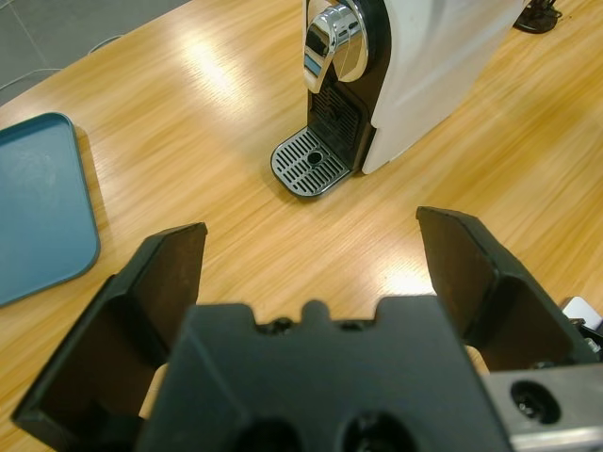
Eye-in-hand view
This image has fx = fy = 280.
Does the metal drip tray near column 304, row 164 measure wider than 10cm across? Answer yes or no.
No
